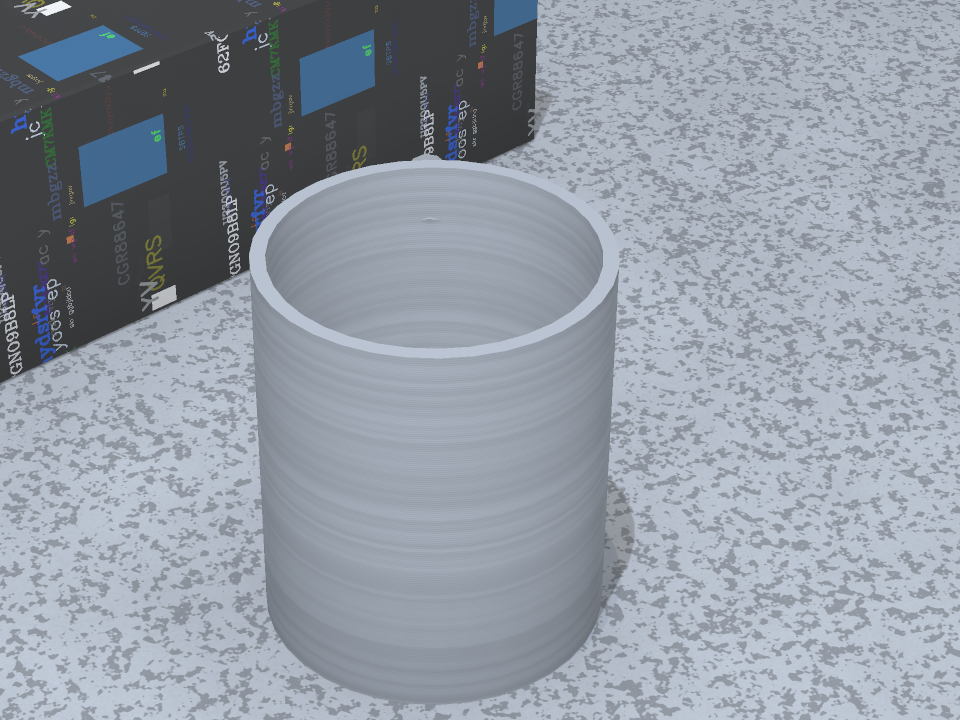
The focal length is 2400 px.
Less than 300 mm between the lens and the mug @ (x=430, y=451)?
No

In this picture, how far from the camera is pixel (x=631, y=323), in mm?
Around 575 mm

Determine whether pixel (x=815, y=40) is positioned at a distance of less than 2000 mm from the camera.
Yes

Let me know the depth of pixel (x=386, y=150). Answer in mm.
Around 607 mm

does pixel (x=296, y=610) exceed 200 mm in distance from the camera
Yes

